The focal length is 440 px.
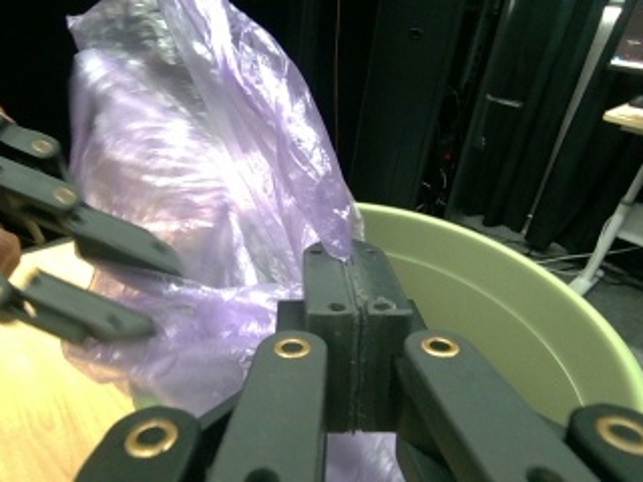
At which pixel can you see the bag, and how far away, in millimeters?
(209, 201), 130 millimeters

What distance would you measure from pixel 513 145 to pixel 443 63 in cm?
78.0

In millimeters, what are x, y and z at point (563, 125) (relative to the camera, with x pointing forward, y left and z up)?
(1922, -1043, 499)

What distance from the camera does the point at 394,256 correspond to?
0.987 feet

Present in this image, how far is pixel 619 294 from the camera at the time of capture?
1857 mm

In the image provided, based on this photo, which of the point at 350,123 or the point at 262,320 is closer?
the point at 262,320

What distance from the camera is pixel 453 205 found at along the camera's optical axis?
1706 millimetres

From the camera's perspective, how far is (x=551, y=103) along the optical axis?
192.9 cm

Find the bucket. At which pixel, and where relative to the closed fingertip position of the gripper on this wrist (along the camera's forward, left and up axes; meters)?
(501, 302), offset (0.150, -0.102, -0.030)

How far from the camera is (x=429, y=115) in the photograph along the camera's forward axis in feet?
5.083

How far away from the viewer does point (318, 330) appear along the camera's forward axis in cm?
7.7

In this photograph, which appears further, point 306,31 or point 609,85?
point 609,85

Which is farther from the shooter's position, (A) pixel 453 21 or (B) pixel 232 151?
(A) pixel 453 21

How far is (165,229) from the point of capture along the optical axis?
135 mm

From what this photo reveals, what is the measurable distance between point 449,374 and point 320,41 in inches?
59.77

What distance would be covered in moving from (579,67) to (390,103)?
0.873 metres

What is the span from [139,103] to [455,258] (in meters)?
0.207

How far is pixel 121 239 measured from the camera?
0.135 meters

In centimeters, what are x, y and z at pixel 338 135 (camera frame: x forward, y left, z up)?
(164.7, -6.3, 39.6)
